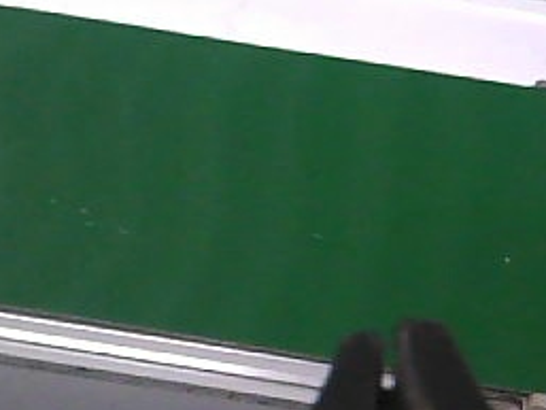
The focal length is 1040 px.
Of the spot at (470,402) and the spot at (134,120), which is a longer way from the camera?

the spot at (134,120)

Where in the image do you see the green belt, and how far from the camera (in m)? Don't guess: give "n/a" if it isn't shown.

(245,181), 0.361 m

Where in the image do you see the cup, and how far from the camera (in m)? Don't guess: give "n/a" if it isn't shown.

n/a

